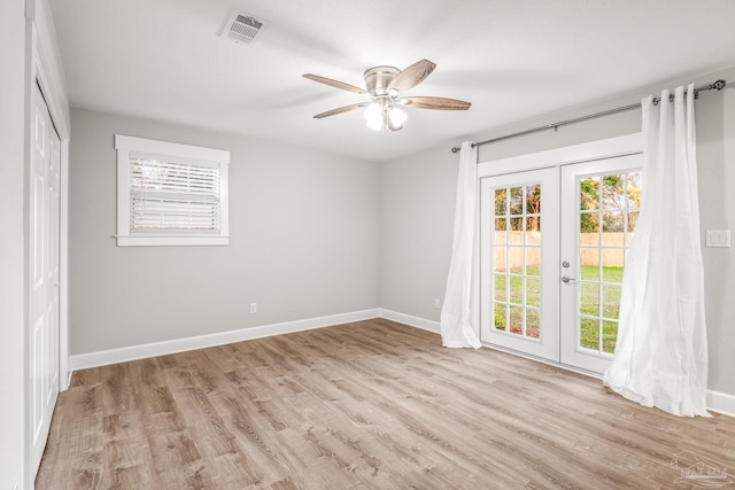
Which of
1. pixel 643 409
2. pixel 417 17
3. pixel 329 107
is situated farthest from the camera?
pixel 329 107

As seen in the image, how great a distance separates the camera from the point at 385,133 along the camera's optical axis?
439 cm

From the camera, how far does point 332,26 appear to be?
2209 mm

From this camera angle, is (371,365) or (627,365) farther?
(371,365)

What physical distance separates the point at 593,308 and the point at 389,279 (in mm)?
2917

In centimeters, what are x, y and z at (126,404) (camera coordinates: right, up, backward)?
(-186, -124, -282)

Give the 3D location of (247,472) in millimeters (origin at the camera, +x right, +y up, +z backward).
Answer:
(-666, -1261, -2021)

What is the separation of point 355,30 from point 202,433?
2768 mm

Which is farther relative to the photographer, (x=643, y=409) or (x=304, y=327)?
(x=304, y=327)

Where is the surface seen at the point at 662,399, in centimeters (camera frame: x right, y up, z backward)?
(226, -119, -280)

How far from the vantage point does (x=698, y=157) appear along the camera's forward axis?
2.84 meters

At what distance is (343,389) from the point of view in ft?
10.3

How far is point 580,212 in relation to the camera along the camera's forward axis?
360 centimetres

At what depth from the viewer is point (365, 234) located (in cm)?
582

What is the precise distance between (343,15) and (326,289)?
385cm

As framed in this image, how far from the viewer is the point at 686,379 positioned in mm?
2725

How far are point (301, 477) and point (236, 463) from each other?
0.42 m

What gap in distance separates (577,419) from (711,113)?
253cm

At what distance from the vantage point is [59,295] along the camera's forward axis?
305 centimetres

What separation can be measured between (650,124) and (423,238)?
286cm

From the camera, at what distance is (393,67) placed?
2.65m

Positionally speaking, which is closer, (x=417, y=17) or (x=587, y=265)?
(x=417, y=17)

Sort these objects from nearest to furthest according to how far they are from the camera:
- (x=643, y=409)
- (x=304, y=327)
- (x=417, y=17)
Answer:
(x=417, y=17), (x=643, y=409), (x=304, y=327)
